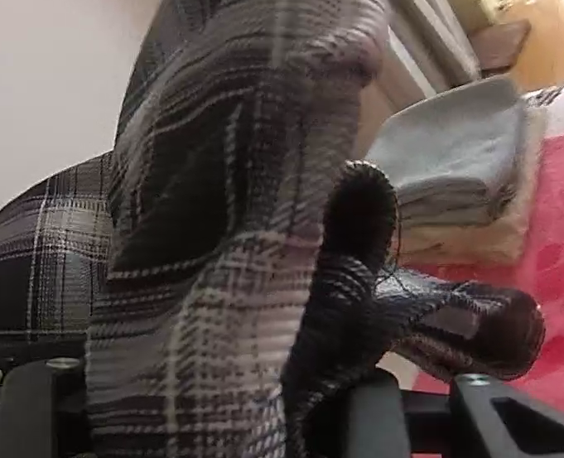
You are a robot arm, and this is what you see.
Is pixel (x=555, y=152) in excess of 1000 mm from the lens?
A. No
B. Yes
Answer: A.
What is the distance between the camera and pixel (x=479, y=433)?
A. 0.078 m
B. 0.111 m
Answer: A.
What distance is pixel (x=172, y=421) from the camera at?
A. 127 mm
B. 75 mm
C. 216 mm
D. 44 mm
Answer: B.
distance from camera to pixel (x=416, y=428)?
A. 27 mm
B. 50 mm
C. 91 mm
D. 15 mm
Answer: C.
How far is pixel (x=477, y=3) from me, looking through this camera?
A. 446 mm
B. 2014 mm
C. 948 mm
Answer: B.
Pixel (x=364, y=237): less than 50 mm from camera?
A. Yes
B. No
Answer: B.
